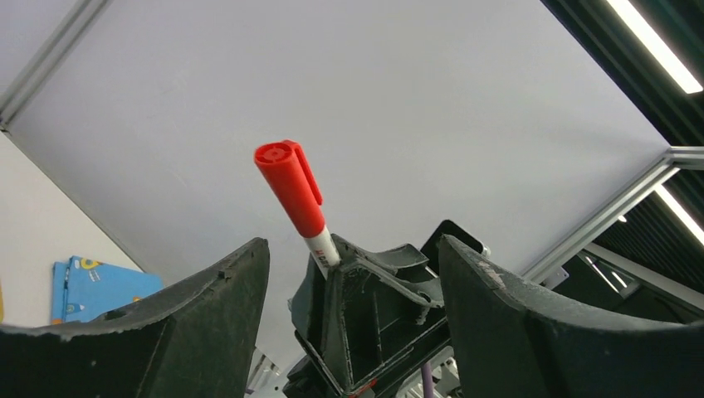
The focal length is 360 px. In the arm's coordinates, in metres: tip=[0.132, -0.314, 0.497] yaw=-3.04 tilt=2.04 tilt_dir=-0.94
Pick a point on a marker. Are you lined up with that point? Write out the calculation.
Marker: pixel (280, 157)
Where the gripper would land, going straight down: (339, 258)
Gap right in the picture ≈ -0.041 m
Gap up in the picture ≈ -0.042 m, ignoring height (the point only appears above the landing spot because of the viewpoint)
Picture right, in the arm's axes = (cos(yaw), sin(yaw)) = (cos(-3.04), sin(-3.04)) = (-0.995, -0.101)
Picture up, in the arm's axes = (-sin(yaw), cos(yaw)) = (0.101, -0.995)
Move = gap right * picture right + gap up * picture up = -0.041 * (-0.995, -0.101) + (-0.042) * (0.101, -0.995) = (0.037, 0.046) m
Target = tip + move = (0.132, -0.314) + (0.037, 0.046) = (0.169, -0.268) m
Length of the move = sqrt(0.037^2 + 0.046^2) = 0.059 m
Lined up (within 0.02 m)? 0.059 >= 0.02, so no
